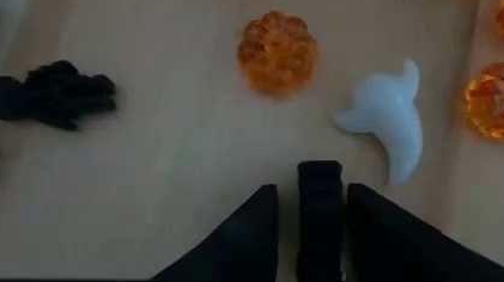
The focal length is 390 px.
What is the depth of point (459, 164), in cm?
11.4
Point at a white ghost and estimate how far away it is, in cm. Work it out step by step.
Position in the image: (389, 122)
Edges: (363, 80), (422, 144)
Size in pixels = √((422 - 363)² + (144 - 80)²) = 87 px
Actual size ≈ 2.5 cm
Distance from the camera = focal length × actual size / size in pixels = 390 × 2.5 / 87 = 11.2 cm
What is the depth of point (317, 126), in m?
0.12
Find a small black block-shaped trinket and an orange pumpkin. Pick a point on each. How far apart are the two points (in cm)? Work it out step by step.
Small black block-shaped trinket: pixel (320, 225), depth ≈ 9.7 cm
Orange pumpkin: pixel (278, 49), depth ≈ 11.3 cm
Difference in the image plane ≈ 4.8 cm
Depth difference = 11.3 - 9.7 = 1.6 cm
Total distance = √(difference in the image plane² + depth difference²) = √(4.8² + 1.6²) = 5.1 cm
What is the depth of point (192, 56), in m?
0.12
